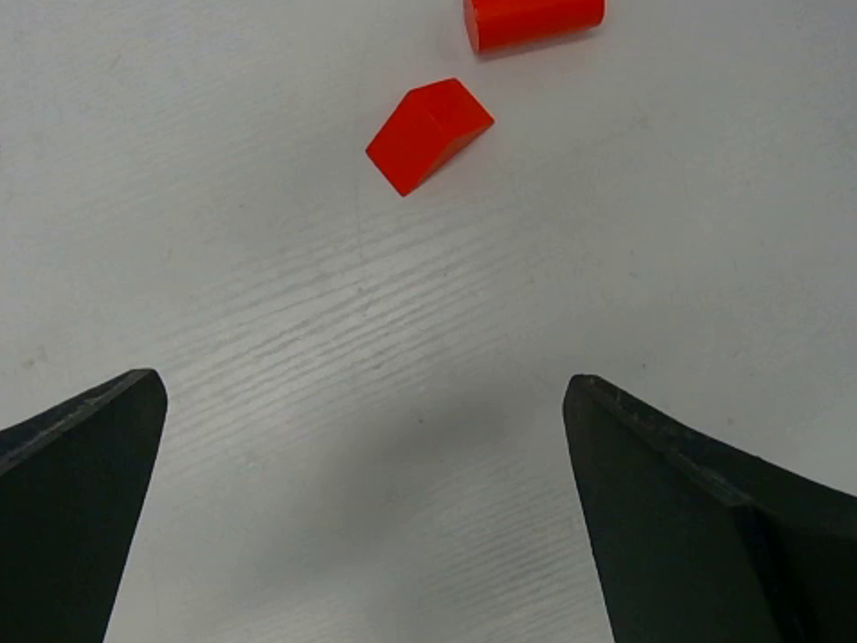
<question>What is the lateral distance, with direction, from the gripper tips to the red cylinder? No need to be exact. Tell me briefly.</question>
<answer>Maybe 2 inches right.</answer>
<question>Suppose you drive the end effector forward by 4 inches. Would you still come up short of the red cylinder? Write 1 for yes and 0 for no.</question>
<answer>1</answer>
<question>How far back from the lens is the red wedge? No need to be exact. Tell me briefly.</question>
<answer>Approximately 10 inches.</answer>
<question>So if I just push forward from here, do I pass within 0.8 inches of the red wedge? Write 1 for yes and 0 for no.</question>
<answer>0</answer>
